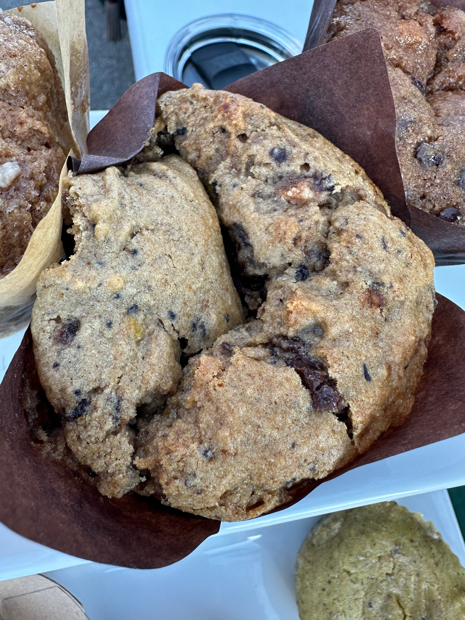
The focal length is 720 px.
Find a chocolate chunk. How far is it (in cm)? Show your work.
Position in the image: (318, 384)
Endpoints: (296, 355), (339, 411)
Size in the image = sqrt((339 - 296)^2 + (411 - 355)^2) = 71 px
Real size ≈ 1.4 cm
Depth = focal length * real size / size in the image = 720 * 1.4 / 71 = 14.2 cm
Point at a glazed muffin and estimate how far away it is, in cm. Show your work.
Position in the image: (302, 320)
Endpoints: (268, 509), (305, 128)
Size in the image = sqrt((305 - 268)^2 + (509 - 128)^2) = 383 px
Real size ≈ 7.8 cm
Depth = focal length * real size / size in the image = 720 * 7.8 / 383 = 14.7 cm
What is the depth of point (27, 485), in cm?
13.5
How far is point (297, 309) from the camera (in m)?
0.143
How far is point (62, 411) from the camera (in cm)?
14.4
